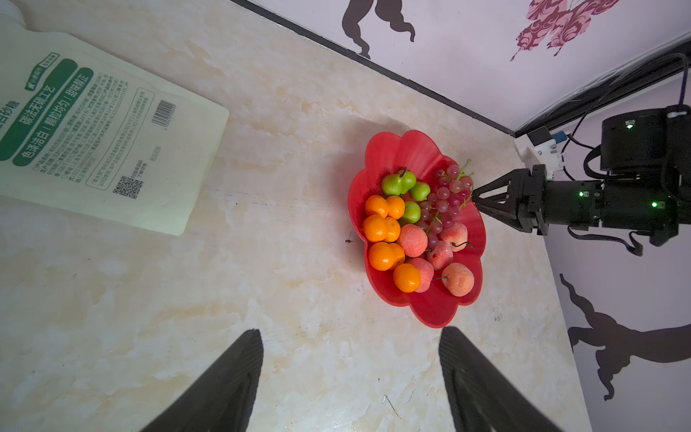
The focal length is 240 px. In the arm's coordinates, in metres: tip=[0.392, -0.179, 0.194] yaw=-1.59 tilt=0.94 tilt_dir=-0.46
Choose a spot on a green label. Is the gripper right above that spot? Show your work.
Green label: pixel (68, 96)
Spot straight below the gripper: (256, 319)
Error right in the picture: about -0.172 m
Error up in the picture: about 0.166 m
Picture right, in the arm's axes = (cos(yaw), sin(yaw)) = (cos(-1.59), sin(-1.59)) = (-0.019, -1.000)
Picture up, in the arm's axes = (-sin(yaw), cos(yaw)) = (1.000, -0.019)
Move = error right * picture right + error up * picture up = -0.172 * (-0.019, -1.000) + 0.166 * (1.000, -0.019) = (0.169, 0.169) m
New position = tip + move = (0.392, -0.179) + (0.169, 0.169) = (0.561, -0.010) m
Length of the move = sqrt(0.169^2 + 0.169^2) = 0.239 m
Lined up (within 0.02 m)? 0.239 >= 0.02, so no
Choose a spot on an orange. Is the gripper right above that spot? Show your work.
Orange: pixel (406, 275)
Spot straight below the gripper: (256, 319)
Error right in the picture: about 0.155 m
Error up in the picture: about 0.042 m
Picture right, in the arm's axes = (cos(yaw), sin(yaw)) = (cos(-1.59), sin(-1.59)) = (-0.019, -1.000)
Picture up, in the arm's axes = (-sin(yaw), cos(yaw)) = (1.000, -0.019)
Move = error right * picture right + error up * picture up = 0.155 * (-0.019, -1.000) + 0.042 * (1.000, -0.019) = (0.039, -0.156) m
New position = tip + move = (0.392, -0.179) + (0.039, -0.156) = (0.431, -0.335) m
Length of the move = sqrt(0.039^2 + (-0.156)^2) = 0.161 m
Lined up (within 0.02 m)? 0.161 >= 0.02, so no
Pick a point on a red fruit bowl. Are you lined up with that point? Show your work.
Red fruit bowl: pixel (392, 153)
Spot straight below the gripper: (256, 319)
Error right in the picture: about 0.160 m
Error up in the picture: about 0.205 m
Picture right, in the arm's axes = (cos(yaw), sin(yaw)) = (cos(-1.59), sin(-1.59)) = (-0.019, -1.000)
Picture up, in the arm's axes = (-sin(yaw), cos(yaw)) = (1.000, -0.019)
Move = error right * picture right + error up * picture up = 0.160 * (-0.019, -1.000) + 0.205 * (1.000, -0.019) = (0.202, -0.164) m
New position = tip + move = (0.392, -0.179) + (0.202, -0.164) = (0.594, -0.343) m
Length of the move = sqrt(0.202^2 + (-0.164)^2) = 0.260 m
Lined up (within 0.02 m)? 0.260 >= 0.02, so no
